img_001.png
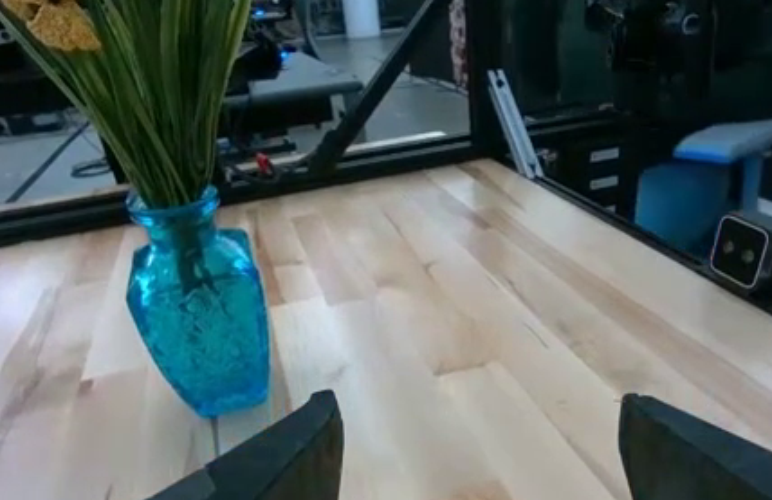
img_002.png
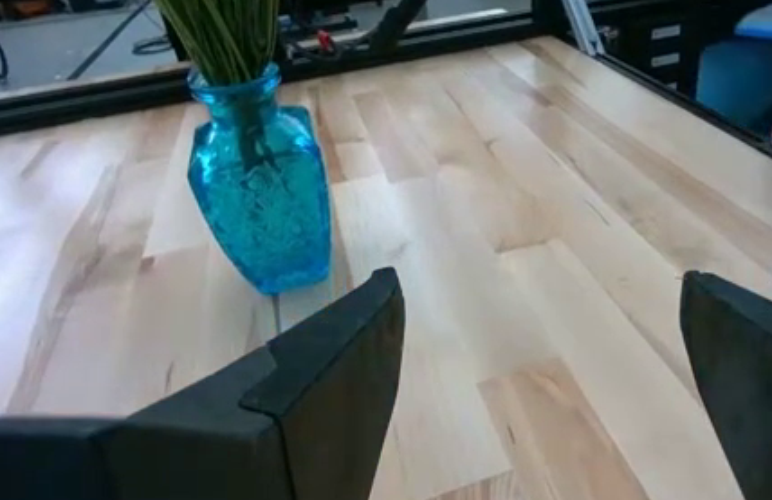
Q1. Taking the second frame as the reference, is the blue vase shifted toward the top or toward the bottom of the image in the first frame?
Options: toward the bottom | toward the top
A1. toward the bottom

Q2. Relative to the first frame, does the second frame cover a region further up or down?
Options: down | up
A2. down

